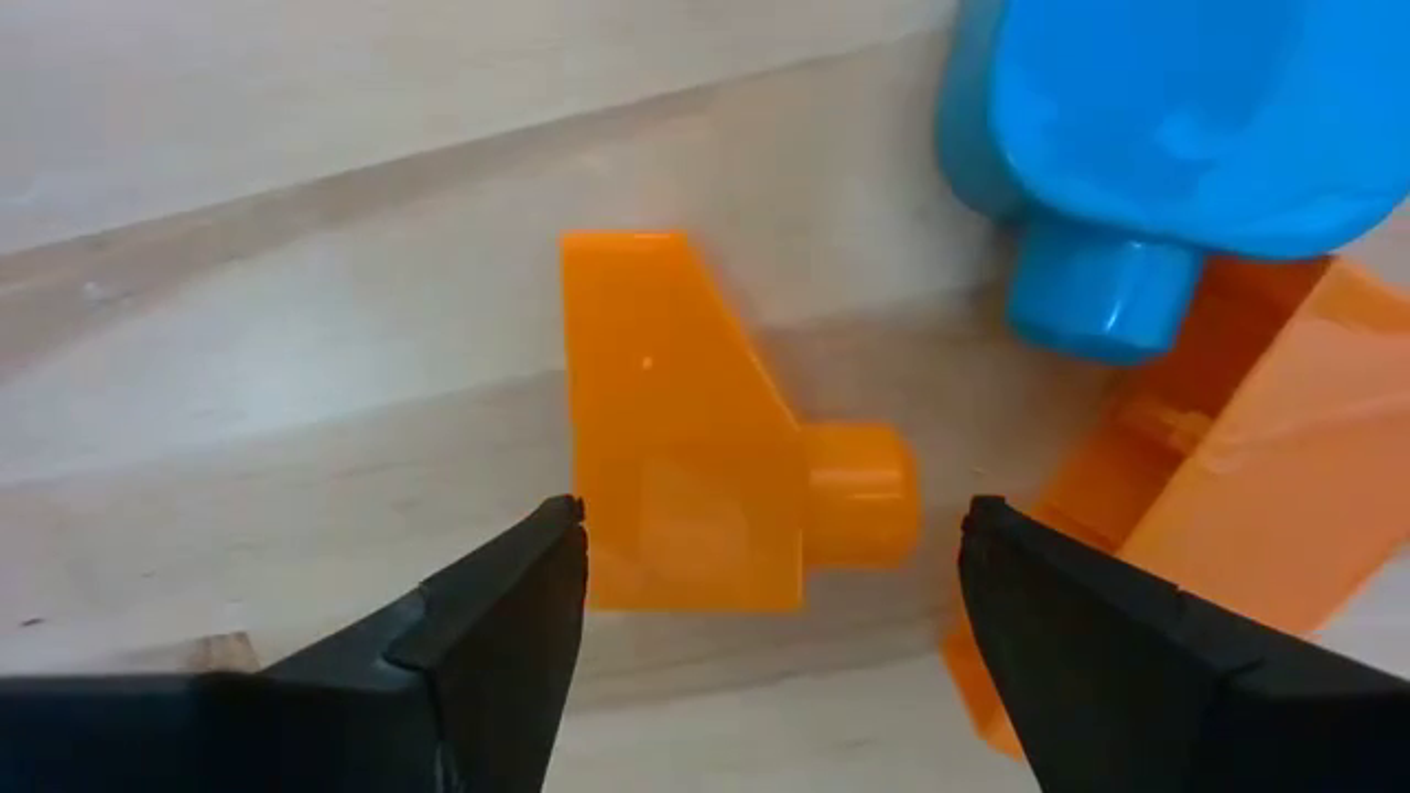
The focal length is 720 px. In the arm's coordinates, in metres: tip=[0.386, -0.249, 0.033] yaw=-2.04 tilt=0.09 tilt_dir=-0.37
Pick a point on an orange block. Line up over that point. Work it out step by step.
Orange block: pixel (686, 476)
Where the gripper would land: (774, 512)
Error right in the image ≈ -0.014 m
Error up in the image ≈ 0.005 m
Image right, in the arm's axes = (cos(yaw), sin(yaw)) = (cos(-2.04), sin(-2.04)) = (-0.452, -0.892)
Image up, in the arm's axes = (-sin(yaw), cos(yaw)) = (0.892, -0.452)
Move = error right × image right + error up × image up = -0.014 × (-0.452, -0.892) + 0.005 × (0.892, -0.452) = (0.011, 0.010) m
Target = tip + move = (0.386, -0.249) + (0.011, 0.010) = (0.397, -0.239) m
Length of the move = √(0.011² + 0.010²) = 0.015 m
Lined up to begin with (within 0.02 m)? 0.015 < 0.02, so yes
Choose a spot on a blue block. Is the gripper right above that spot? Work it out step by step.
Blue block: pixel (1166, 153)
Where the gripper would land: (774, 512)
Error right in the image ≈ 0.054 m
Error up in the image ≈ 0.054 m
Image right, in the arm's axes = (cos(yaw), sin(yaw)) = (cos(-2.04), sin(-2.04)) = (-0.452, -0.892)
Image up, in the arm's axes = (-sin(yaw), cos(yaw)) = (0.892, -0.452)
Move = error right × image right + error up × image up = 0.054 × (-0.452, -0.892) + 0.054 × (0.892, -0.452) = (0.024, -0.073) m
Target = tip + move = (0.386, -0.249) + (0.024, -0.073) = (0.410, -0.322) m
Length of the move = √(0.024² + (-0.073)²) = 0.077 m
Lined up (within 0.02 m)? 0.077 ≥ 0.02, so no
